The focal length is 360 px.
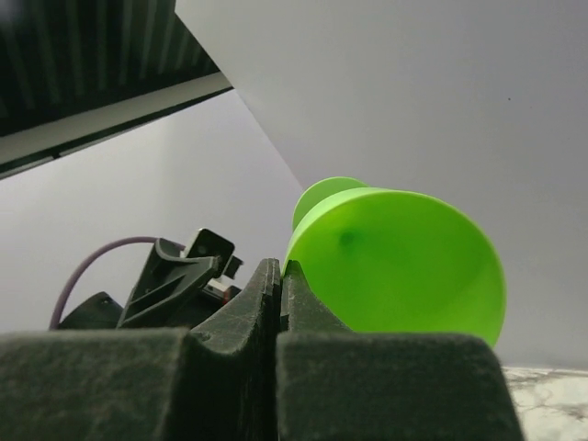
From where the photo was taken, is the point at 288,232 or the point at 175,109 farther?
the point at 175,109

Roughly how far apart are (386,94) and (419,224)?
0.53 m

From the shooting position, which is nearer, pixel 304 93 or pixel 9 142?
pixel 304 93

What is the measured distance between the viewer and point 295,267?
13.1 centimetres

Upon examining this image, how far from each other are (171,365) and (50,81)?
8.415 ft

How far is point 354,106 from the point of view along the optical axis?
0.71 meters

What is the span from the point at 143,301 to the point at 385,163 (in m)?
0.60

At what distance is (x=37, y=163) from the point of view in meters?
2.20

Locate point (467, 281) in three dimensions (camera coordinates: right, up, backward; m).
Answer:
(0.077, -0.027, -0.162)

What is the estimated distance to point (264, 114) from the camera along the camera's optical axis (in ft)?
3.09

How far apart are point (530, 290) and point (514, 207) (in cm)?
17.3

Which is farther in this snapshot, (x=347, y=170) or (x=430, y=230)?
(x=347, y=170)

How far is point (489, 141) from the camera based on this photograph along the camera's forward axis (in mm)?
568

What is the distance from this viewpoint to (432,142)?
0.64m

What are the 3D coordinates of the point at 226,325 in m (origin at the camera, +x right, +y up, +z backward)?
(-0.016, -0.023, -0.081)

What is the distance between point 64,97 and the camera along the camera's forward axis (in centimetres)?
218.3

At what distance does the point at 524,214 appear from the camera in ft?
1.94
